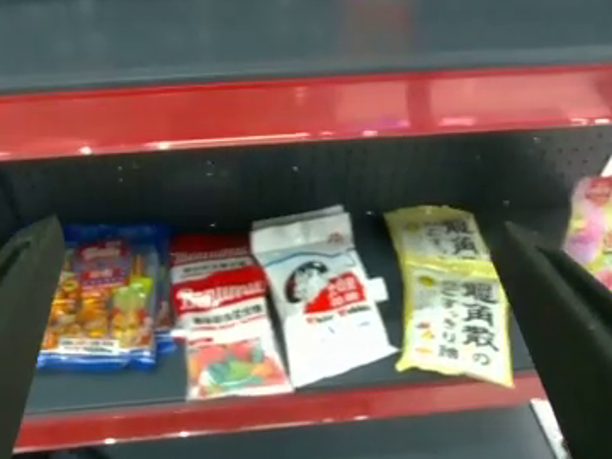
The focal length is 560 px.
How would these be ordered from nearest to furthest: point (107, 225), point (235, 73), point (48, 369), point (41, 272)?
point (41, 272), point (235, 73), point (48, 369), point (107, 225)

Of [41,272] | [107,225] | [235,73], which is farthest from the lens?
[107,225]

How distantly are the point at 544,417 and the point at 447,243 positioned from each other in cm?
49.2

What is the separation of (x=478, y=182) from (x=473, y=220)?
5.7cm

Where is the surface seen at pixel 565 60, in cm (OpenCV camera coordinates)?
(16.9, -11.1, 39.7)

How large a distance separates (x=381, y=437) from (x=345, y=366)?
16.94 inches

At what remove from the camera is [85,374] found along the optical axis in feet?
2.094

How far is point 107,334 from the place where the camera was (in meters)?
0.653

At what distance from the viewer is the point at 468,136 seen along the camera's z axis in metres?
0.824

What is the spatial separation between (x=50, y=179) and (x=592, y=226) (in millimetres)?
686

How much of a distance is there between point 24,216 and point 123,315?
231 millimetres

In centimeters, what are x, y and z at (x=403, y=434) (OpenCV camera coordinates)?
(18.0, 38.4, 104.9)

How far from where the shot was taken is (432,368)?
67.7 cm

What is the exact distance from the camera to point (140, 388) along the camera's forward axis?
0.636m

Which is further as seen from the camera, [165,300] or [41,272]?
[165,300]

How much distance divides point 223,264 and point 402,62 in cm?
43.8

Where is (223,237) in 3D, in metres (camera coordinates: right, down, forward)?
(-0.124, 0.012, 0.823)

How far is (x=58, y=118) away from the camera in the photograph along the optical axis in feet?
1.133

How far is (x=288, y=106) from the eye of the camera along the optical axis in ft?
1.212

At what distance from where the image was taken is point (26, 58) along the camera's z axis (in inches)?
14.51

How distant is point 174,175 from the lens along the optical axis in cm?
76.8

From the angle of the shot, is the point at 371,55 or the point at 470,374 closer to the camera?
the point at 371,55
